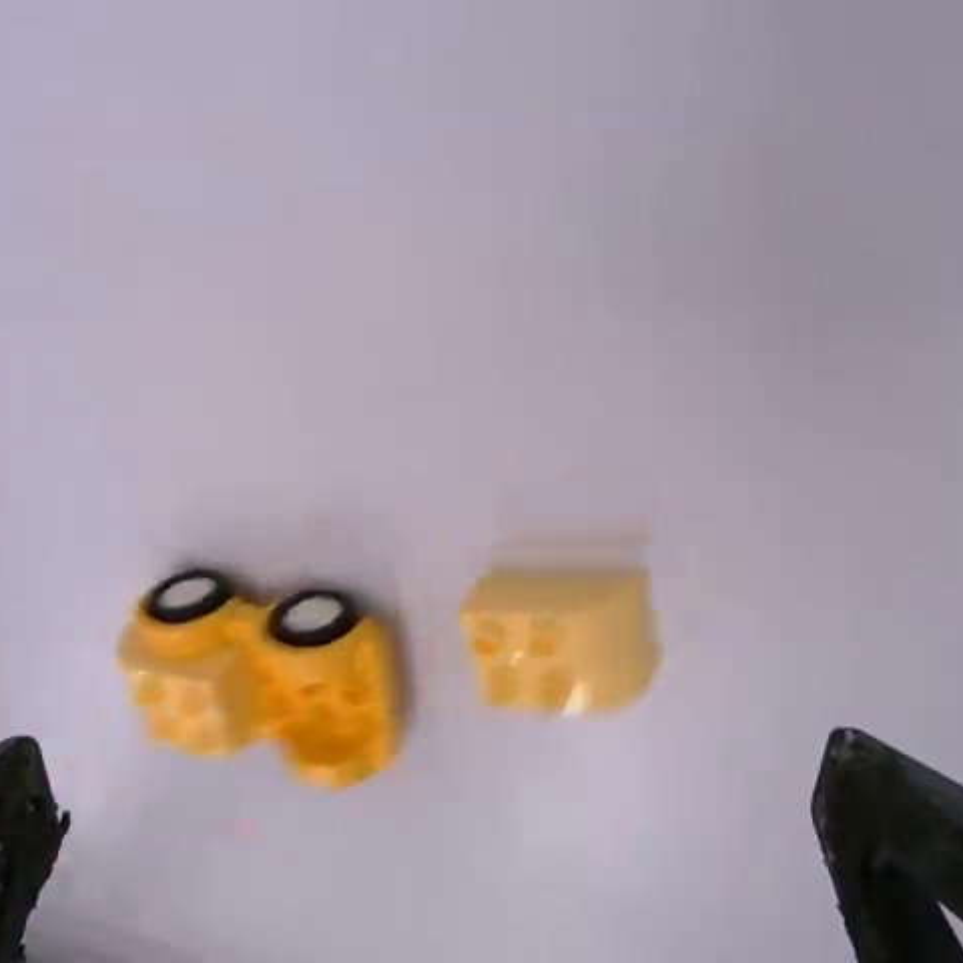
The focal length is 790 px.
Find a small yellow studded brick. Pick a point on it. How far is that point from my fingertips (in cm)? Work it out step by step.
Where the fingertips would meet: pixel (435, 779), depth ≈ 9.5 cm
Small yellow studded brick: pixel (562, 640), depth ≈ 20.2 cm
Forward = object depth - fingertip depth = 20.2 - 9.5 = 10.7 cm
Right of the fingertips ≈ 3.3 cm
Down from the fingertips ≈ 0.4 cm
Distance = √(forward² + right² + down²) = √(10.7² + 3.3² + 0.4²) = 11.2 cm
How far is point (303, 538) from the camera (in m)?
0.25
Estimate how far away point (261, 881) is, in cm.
35.0
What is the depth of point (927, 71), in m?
0.14
